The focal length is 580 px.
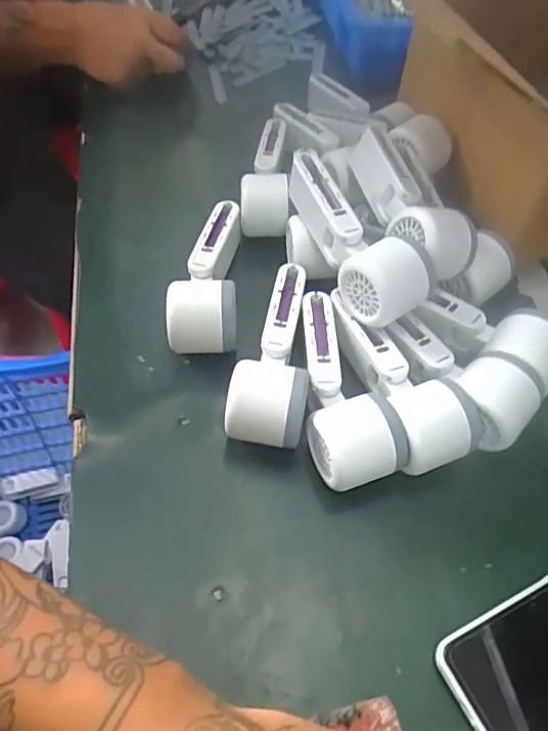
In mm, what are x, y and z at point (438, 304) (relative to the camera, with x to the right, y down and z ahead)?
(134, -50, 474)

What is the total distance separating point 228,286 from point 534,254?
0.293 metres

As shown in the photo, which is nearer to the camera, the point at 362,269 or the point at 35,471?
the point at 362,269

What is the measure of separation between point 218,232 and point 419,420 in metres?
0.245

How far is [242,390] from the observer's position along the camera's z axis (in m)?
0.395

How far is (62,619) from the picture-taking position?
0.920ft

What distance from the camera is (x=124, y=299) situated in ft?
1.683

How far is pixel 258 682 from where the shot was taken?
0.343 meters

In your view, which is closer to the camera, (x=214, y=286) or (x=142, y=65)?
(x=214, y=286)

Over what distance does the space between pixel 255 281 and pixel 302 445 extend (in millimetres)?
223

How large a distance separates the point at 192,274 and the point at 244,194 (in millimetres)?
106

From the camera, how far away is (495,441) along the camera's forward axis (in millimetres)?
423

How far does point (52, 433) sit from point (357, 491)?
799mm

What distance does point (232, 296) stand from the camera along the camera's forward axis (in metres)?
0.463

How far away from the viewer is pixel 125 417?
17.96 inches

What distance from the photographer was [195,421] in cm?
44.3

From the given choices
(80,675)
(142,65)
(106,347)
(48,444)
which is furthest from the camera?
(48,444)

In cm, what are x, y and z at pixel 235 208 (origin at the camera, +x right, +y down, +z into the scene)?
(-3.5, -14.5, 53.8)

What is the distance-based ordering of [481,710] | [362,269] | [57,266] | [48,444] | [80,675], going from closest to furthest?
[80,675] → [481,710] → [362,269] → [57,266] → [48,444]

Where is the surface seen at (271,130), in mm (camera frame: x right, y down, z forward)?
(-3, -251, 622)

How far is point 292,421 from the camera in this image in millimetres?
404

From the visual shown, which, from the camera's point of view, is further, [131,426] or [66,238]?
[66,238]

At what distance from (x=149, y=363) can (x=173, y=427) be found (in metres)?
0.063
